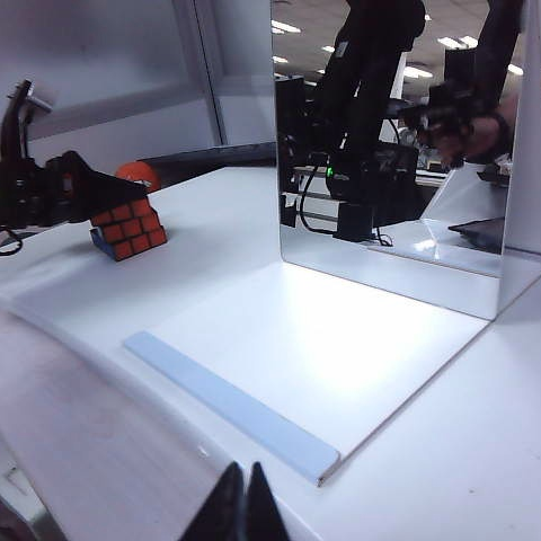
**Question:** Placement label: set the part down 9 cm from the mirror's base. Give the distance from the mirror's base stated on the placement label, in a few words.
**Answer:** 9 cm

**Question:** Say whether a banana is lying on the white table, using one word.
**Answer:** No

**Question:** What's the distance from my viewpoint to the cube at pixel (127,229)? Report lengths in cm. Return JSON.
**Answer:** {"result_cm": 50.4}

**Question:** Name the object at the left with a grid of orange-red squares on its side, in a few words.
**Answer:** A Rubik's cube

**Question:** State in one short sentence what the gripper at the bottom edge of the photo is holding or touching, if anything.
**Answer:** The gripper at the bottom edge isn't holding or touching anything.

